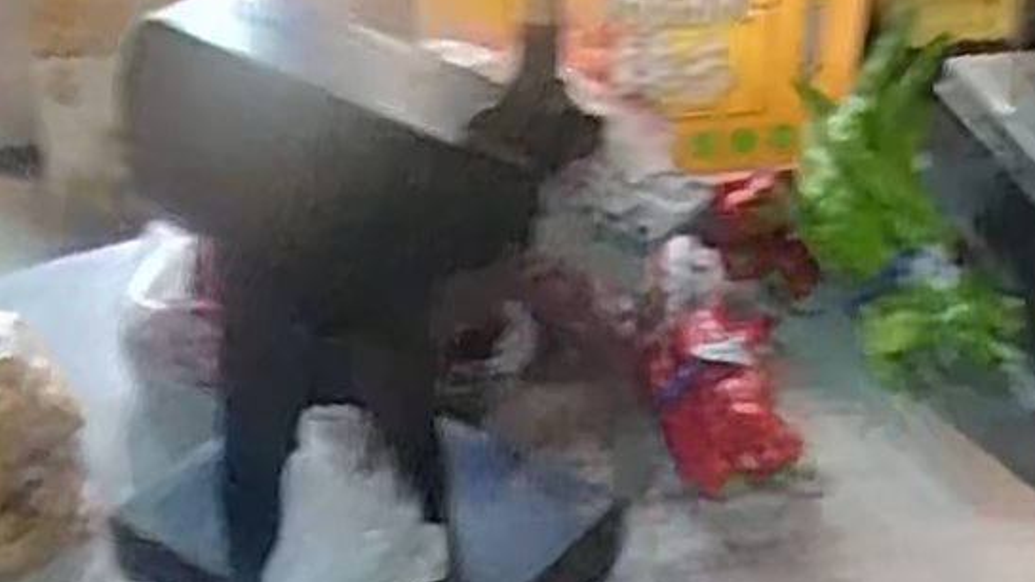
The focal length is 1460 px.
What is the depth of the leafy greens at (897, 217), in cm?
110.4
